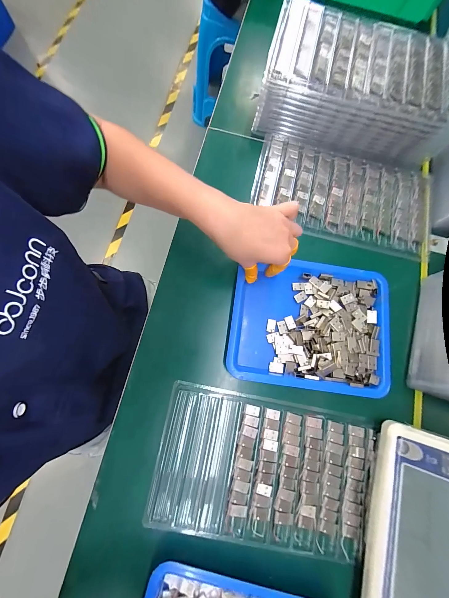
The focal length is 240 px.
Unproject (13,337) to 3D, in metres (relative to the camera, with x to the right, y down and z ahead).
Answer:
(-0.153, 0.028, 0.175)

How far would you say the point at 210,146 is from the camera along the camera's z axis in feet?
1.490

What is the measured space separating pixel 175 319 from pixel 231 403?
0.486ft

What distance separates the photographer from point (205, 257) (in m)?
0.372

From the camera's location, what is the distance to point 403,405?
33.5 cm

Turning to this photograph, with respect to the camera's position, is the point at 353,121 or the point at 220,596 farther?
the point at 353,121

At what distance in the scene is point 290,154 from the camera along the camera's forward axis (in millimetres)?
407

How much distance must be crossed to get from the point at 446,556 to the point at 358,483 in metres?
0.086

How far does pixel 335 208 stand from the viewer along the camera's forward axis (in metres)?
0.390

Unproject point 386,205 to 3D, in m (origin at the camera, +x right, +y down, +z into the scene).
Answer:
(0.264, -0.152, 0.395)

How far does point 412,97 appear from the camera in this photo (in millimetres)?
349

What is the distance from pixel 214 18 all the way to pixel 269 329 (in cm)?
130.3

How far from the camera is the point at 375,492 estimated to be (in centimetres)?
28.9

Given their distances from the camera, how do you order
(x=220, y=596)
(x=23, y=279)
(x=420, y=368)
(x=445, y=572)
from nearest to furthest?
(x=23, y=279) < (x=445, y=572) < (x=220, y=596) < (x=420, y=368)

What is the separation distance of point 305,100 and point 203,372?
17.40 inches

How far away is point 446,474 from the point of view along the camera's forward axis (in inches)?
10.25

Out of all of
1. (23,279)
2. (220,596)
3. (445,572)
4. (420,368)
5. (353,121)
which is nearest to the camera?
(23,279)

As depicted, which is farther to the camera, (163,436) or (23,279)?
(163,436)

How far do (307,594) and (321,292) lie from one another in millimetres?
347

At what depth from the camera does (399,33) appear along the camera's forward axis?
373 millimetres

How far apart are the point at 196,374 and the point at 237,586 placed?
23.1cm

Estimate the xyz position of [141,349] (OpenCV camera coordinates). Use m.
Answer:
(-0.128, 0.078, 0.372)

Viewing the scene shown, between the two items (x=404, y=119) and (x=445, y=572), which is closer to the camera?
(x=445, y=572)
